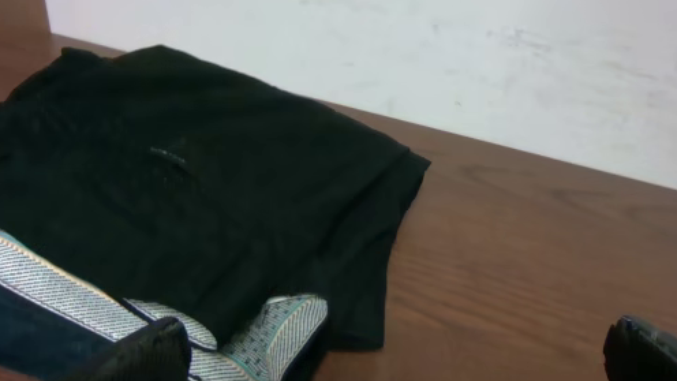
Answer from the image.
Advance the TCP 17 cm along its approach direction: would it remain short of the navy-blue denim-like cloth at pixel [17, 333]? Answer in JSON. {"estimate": false}
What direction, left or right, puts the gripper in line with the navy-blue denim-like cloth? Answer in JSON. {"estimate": "left"}
